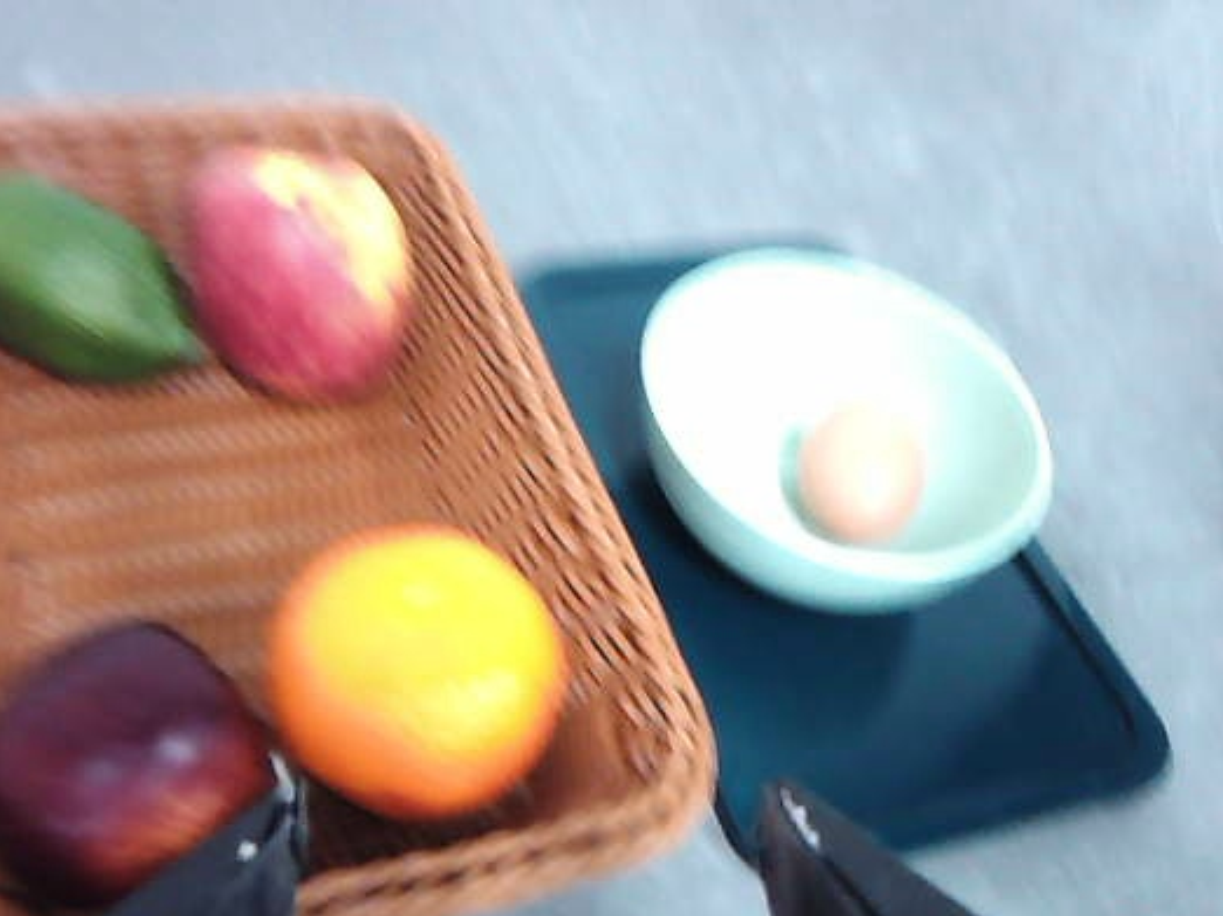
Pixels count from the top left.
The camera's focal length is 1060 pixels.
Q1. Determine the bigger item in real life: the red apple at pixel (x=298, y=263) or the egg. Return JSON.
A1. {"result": "red apple"}

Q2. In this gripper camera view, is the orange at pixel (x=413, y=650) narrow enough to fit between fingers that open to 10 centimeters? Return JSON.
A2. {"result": true}

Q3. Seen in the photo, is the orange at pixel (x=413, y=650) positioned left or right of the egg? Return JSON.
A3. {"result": "left"}

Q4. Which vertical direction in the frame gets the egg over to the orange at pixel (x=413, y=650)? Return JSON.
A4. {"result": "down"}

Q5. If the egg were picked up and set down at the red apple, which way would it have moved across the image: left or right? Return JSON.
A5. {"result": "left"}

